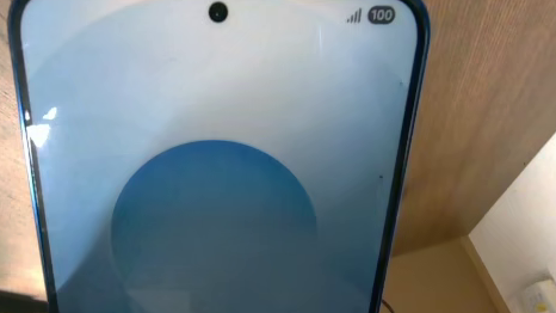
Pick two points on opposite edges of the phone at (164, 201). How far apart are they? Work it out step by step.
True span ≈ 7.2 cm
Endpoints: (34, 201), (399, 201)
Span in pixels = 399 - 34 = 365 px
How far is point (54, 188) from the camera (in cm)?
7.6
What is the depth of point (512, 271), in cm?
69.8
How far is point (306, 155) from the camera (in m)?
0.073
